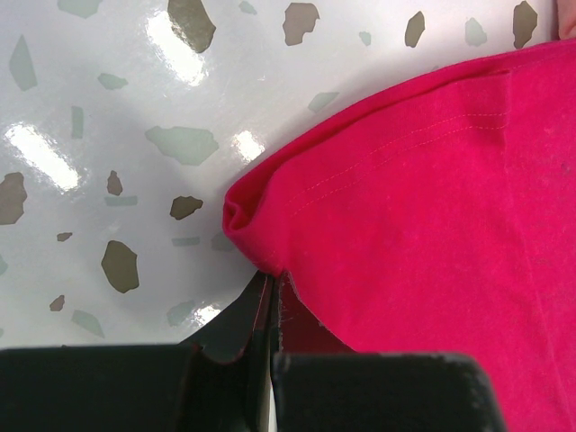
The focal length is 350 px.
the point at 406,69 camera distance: 14.7 cm
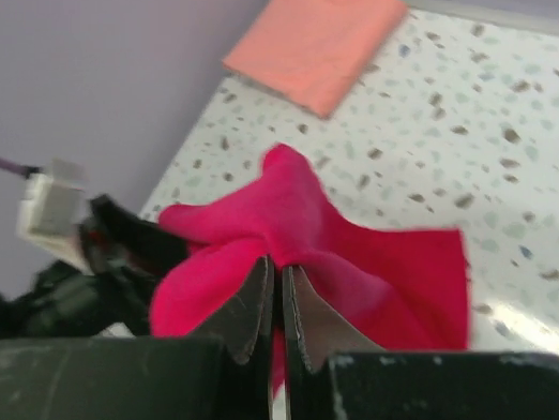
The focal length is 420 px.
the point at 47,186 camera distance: 25.8 cm
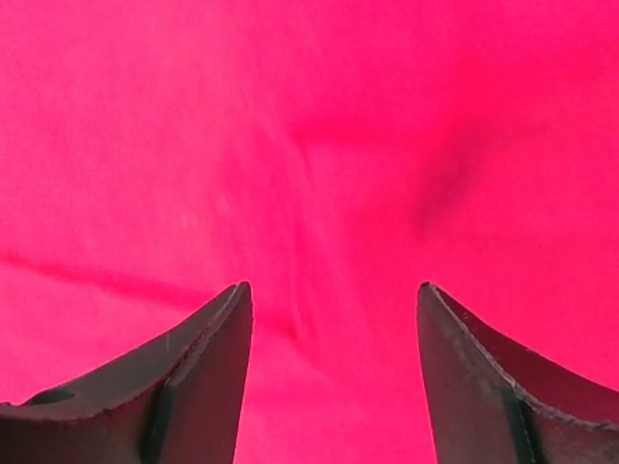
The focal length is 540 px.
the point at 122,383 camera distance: 8.2 cm
